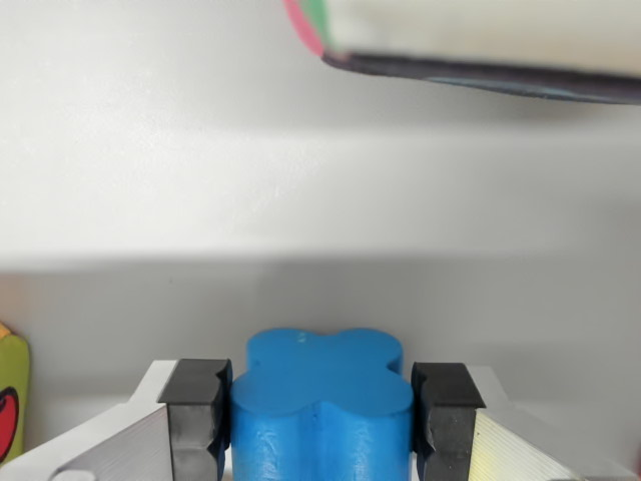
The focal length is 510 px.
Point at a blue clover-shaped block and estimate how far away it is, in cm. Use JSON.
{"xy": [322, 403], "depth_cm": 9.7}
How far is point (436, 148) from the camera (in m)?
0.116
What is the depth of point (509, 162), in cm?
11.7
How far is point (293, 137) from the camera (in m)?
0.116
